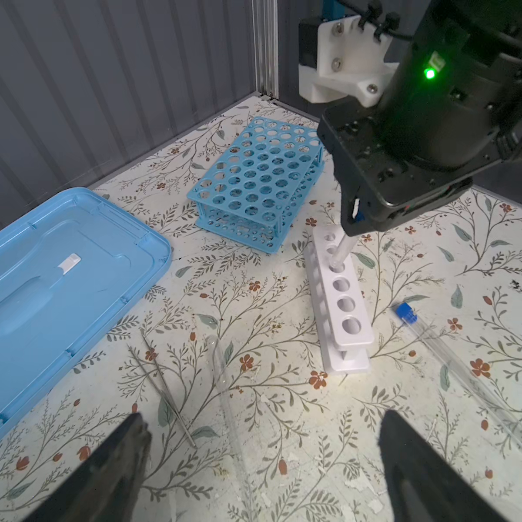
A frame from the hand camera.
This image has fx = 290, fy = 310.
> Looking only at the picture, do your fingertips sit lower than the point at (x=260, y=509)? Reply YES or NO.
NO.
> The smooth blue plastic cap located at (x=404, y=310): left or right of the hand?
right
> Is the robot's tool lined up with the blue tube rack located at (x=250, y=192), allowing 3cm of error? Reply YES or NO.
YES.
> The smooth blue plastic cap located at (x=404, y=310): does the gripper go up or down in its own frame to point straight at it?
down
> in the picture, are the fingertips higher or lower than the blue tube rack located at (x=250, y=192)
Lower.
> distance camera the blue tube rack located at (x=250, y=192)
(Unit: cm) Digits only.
37.9
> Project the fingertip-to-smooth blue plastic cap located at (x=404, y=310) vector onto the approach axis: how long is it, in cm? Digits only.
20.2
